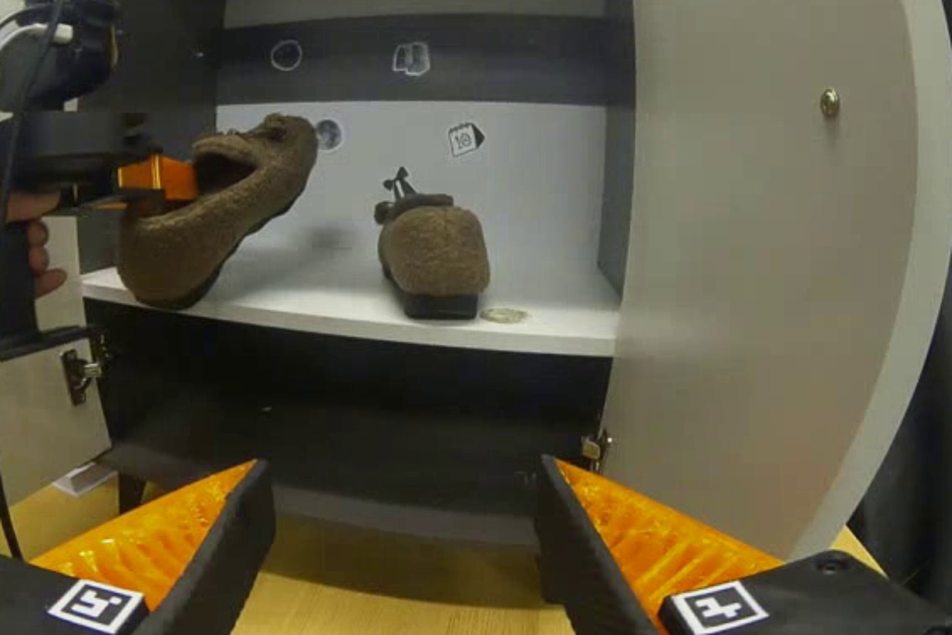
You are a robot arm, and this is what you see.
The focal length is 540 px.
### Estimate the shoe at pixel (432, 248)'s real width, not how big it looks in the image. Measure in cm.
7.8

